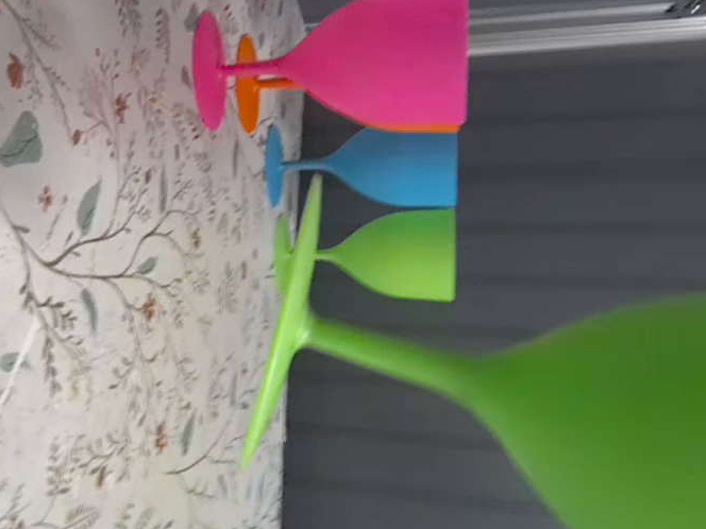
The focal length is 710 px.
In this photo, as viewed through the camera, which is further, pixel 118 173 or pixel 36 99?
pixel 118 173

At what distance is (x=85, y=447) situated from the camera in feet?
1.024

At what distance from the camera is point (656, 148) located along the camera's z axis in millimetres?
886

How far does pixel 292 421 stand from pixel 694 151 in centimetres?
51.3

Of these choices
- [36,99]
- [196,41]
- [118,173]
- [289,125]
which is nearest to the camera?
[36,99]

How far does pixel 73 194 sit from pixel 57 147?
0.023 m

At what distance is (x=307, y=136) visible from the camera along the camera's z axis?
2.962 feet

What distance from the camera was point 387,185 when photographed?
66.3 centimetres

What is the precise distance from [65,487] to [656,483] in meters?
0.229

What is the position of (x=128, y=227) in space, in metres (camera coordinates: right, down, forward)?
(-0.118, -0.018, 0.357)

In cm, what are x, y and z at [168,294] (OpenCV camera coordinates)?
(-11.3, 1.7, 41.8)

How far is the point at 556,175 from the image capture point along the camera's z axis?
888 millimetres

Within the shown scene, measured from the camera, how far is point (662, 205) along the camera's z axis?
34.35 inches

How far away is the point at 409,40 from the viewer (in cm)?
44.3

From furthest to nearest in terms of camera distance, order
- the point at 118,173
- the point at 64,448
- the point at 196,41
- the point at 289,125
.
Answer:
the point at 289,125 → the point at 196,41 → the point at 118,173 → the point at 64,448

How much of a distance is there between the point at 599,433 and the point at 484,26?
2.667 ft

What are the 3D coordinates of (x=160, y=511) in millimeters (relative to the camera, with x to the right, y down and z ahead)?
(-115, 136, 408)

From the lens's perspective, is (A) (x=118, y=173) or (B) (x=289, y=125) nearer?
(A) (x=118, y=173)

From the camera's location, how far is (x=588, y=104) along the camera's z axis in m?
0.902

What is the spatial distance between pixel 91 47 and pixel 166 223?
12.3cm

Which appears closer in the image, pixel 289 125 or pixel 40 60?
pixel 40 60

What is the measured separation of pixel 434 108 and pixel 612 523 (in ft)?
1.063

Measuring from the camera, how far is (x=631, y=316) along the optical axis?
0.168m
